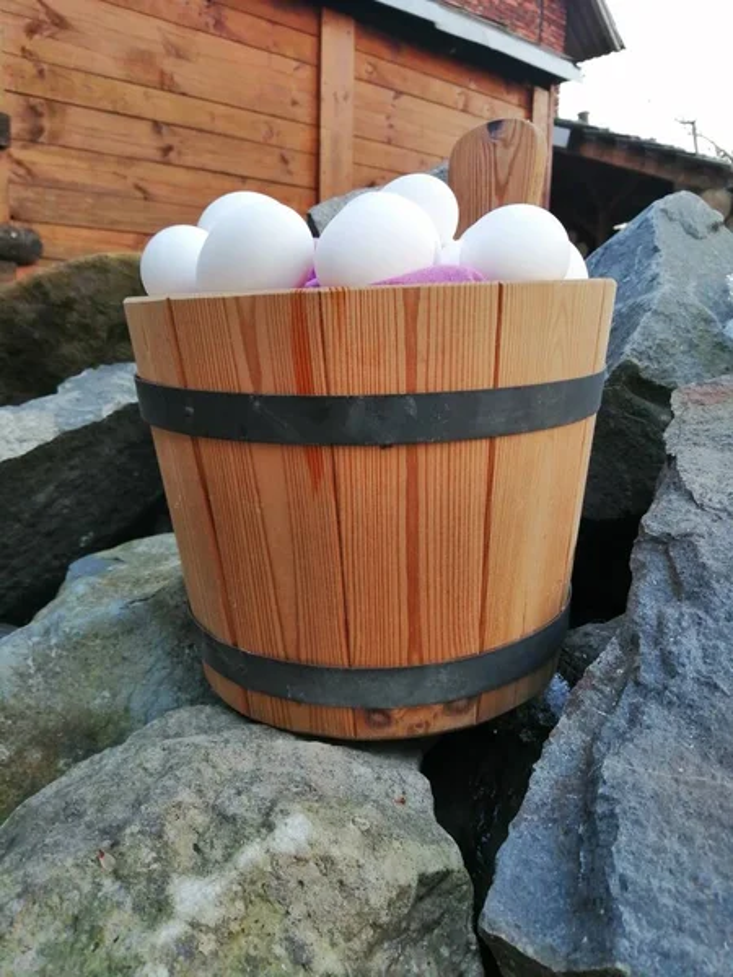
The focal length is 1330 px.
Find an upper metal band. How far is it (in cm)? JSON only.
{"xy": [370, 414], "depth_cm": 58.5}
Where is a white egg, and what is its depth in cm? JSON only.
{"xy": [375, 241], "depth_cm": 60.3}
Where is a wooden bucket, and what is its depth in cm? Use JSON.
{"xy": [375, 490], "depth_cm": 59.8}
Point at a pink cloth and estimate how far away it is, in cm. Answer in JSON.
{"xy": [421, 277], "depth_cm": 60.4}
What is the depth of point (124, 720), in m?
0.728
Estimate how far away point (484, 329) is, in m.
0.585
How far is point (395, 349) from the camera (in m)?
0.578
